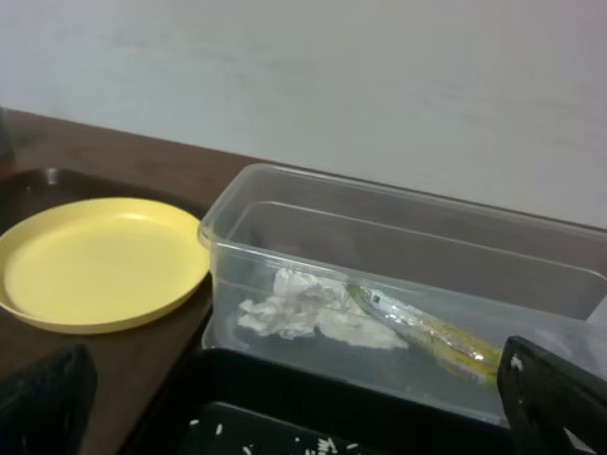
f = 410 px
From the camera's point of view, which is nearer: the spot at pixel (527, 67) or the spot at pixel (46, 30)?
spot at pixel (527, 67)
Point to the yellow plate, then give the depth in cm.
(95, 263), 35.9 cm
